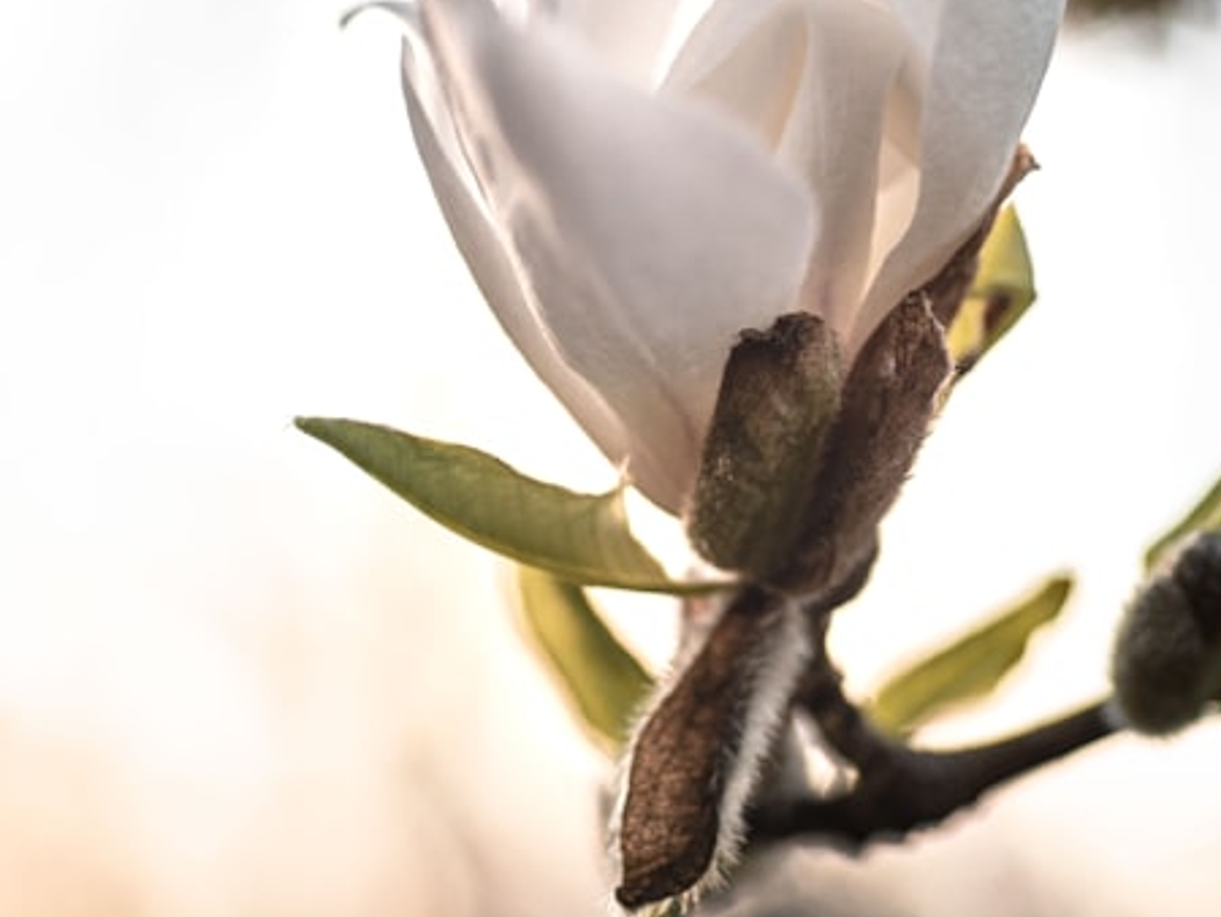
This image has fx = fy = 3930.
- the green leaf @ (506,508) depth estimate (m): 0.270
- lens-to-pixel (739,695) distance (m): 0.275
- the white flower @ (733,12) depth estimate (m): 0.260
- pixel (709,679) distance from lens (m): 0.276
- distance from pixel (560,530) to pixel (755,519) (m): 0.014
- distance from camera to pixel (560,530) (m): 0.273
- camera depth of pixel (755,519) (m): 0.272
